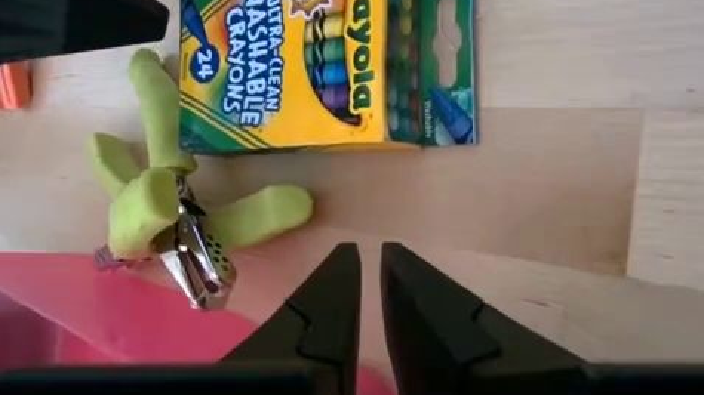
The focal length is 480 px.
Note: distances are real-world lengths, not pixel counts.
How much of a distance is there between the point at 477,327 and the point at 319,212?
12.9 centimetres

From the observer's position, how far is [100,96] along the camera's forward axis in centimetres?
27.4

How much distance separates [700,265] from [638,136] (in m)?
0.037

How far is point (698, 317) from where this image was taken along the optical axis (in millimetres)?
130

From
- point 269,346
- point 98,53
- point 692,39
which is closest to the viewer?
point 269,346

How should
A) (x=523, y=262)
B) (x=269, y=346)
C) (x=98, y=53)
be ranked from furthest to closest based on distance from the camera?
1. (x=98, y=53)
2. (x=523, y=262)
3. (x=269, y=346)

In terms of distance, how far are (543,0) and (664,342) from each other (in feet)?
0.340

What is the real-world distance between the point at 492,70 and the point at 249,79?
0.283 ft

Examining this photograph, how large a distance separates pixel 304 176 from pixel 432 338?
131 millimetres

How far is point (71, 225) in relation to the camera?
29.3 cm

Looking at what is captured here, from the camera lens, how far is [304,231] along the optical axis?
0.647 ft

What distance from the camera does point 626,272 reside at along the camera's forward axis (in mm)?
139

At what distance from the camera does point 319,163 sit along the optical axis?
0.631ft

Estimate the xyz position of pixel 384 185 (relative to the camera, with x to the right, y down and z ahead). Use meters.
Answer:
(0.012, -0.004, 0.177)

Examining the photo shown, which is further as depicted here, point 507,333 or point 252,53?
point 252,53

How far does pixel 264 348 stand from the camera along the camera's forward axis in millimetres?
61

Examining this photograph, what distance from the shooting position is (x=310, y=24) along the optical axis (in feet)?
0.532

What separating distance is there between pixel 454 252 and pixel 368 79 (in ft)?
0.211

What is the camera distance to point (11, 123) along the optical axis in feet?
1.101

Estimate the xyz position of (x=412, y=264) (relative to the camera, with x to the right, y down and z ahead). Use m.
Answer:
(0.011, 0.013, 0.093)

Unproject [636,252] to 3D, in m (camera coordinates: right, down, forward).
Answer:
(0.079, 0.015, 0.137)

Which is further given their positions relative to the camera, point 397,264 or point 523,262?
point 523,262

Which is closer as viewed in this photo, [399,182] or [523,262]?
[523,262]
